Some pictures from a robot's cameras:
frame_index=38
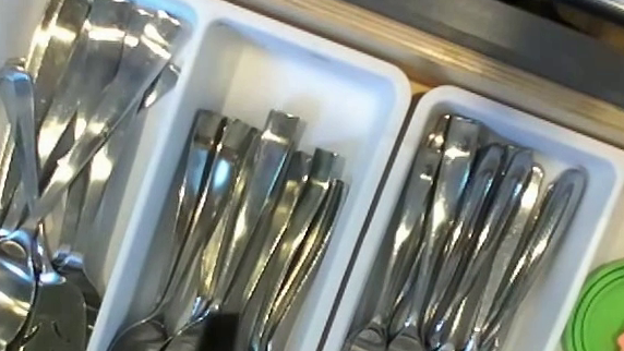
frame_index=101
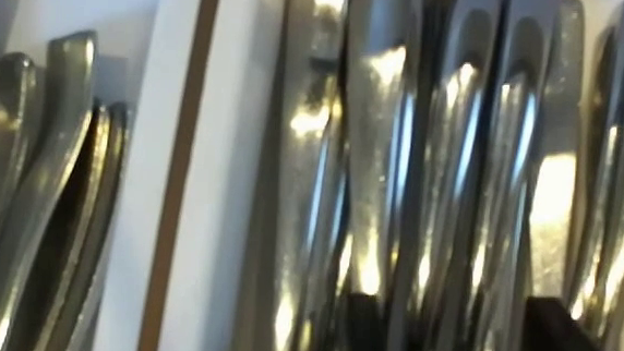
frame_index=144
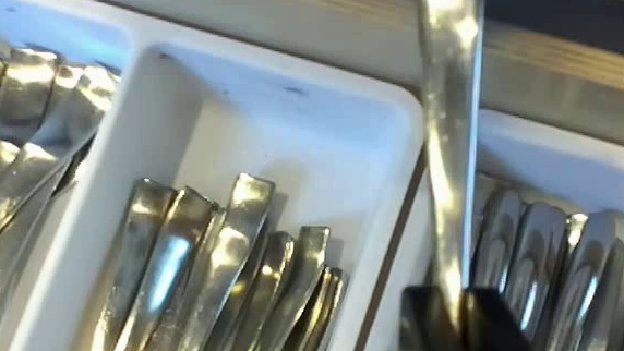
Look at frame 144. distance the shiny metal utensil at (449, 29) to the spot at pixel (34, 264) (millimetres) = 231
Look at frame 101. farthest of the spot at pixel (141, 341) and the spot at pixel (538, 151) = spot at pixel (538, 151)
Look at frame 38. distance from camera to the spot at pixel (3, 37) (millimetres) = 473
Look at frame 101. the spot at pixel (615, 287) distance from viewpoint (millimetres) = 193
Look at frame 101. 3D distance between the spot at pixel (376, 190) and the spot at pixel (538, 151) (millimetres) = 45
